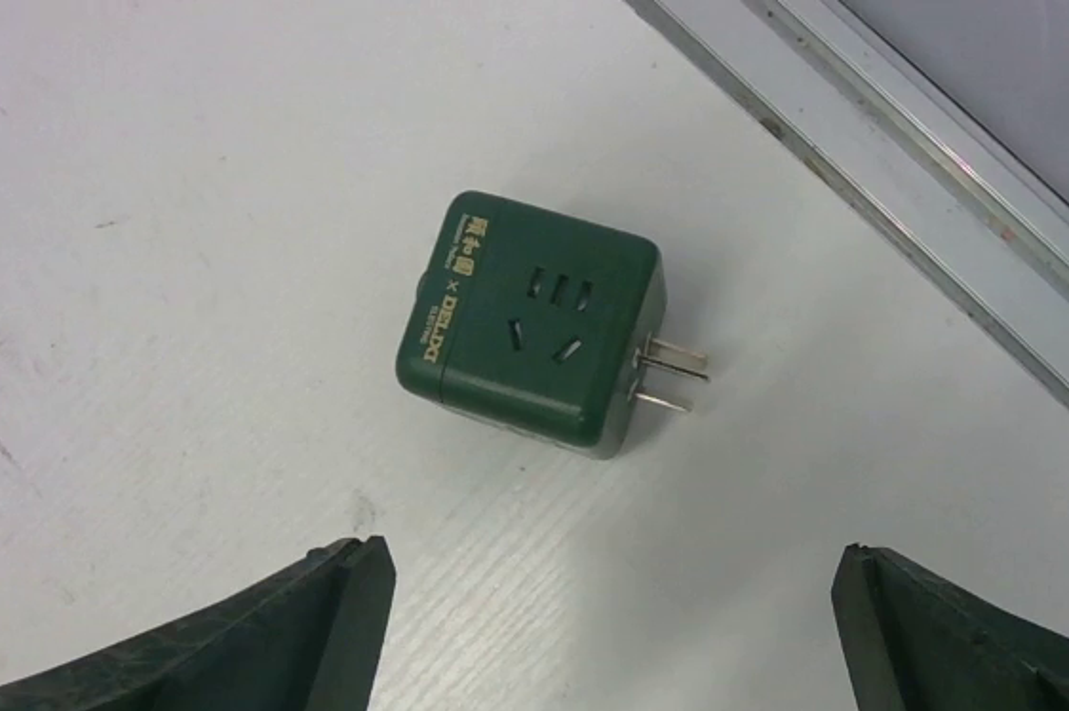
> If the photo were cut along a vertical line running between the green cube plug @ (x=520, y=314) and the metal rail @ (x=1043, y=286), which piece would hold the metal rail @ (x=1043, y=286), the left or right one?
right
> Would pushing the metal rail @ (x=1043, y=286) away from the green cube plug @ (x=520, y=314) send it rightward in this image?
yes
